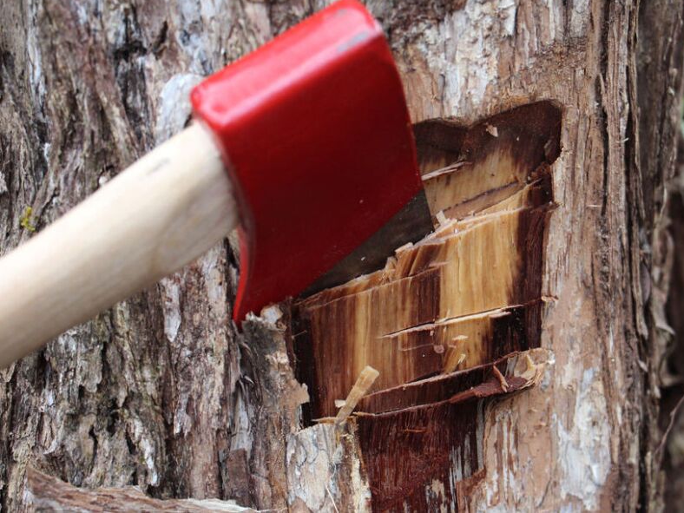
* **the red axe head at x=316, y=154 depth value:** 16 inches.
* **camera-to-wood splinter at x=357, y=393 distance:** 18 inches.
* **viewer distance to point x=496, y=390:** 19 inches.
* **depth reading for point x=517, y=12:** 18 inches.
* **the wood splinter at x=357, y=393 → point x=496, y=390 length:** 3 inches.
